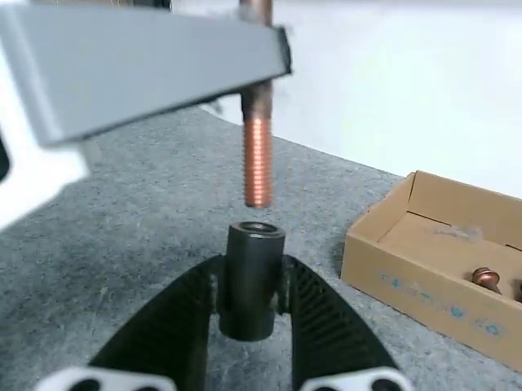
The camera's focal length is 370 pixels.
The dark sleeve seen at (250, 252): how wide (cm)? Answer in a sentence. The real-world width of the dark sleeve seen at (250, 252) is close to 2.4 cm.
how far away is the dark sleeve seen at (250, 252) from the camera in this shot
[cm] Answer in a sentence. The dark sleeve seen at (250, 252) is at a depth of 12.0 cm.
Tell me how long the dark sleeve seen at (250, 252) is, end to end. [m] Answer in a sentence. At full length, the dark sleeve seen at (250, 252) measures close to 0.040 m.
